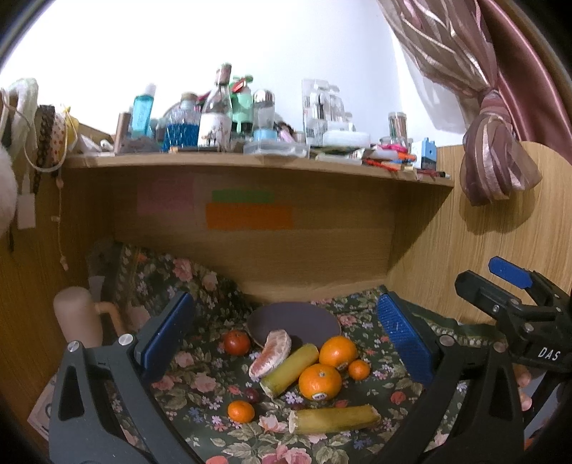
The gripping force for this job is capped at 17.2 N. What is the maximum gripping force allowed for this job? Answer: The gripping force is capped at 17.2 N.
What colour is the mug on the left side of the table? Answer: The mug is a pale pinkish beige.
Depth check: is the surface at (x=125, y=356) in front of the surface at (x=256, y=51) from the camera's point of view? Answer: Yes.
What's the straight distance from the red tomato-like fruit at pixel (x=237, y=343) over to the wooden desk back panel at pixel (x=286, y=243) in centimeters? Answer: 27 centimetres.
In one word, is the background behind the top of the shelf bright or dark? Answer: Bright
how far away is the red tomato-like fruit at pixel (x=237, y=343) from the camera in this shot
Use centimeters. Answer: 33 centimetres.
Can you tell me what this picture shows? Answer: A black gripper with blue pads reaches towards fruit, sausage-shaped pieces and a dark plate on a floral cloth, beneath a wooden shelf crowded with bottles and other items.
